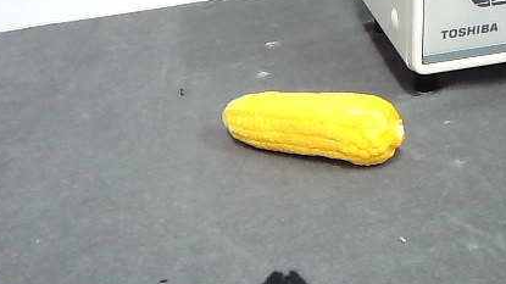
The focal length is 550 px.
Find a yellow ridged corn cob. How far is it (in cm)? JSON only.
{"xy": [356, 128], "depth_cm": 34.2}
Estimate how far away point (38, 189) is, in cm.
38.8
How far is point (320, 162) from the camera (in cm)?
37.4
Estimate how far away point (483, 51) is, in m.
0.41
